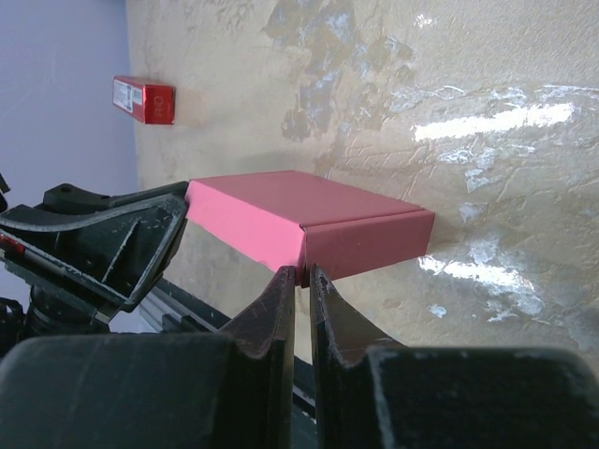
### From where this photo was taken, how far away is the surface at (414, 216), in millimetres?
About 177 mm.

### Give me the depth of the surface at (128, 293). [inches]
Around 9.6 in.

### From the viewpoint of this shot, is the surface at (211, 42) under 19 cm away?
no

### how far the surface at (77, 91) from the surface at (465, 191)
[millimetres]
They're about 731 mm apart.

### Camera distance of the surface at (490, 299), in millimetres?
Looks like 168 mm.

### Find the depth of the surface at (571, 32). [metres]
Approximately 0.134 m.

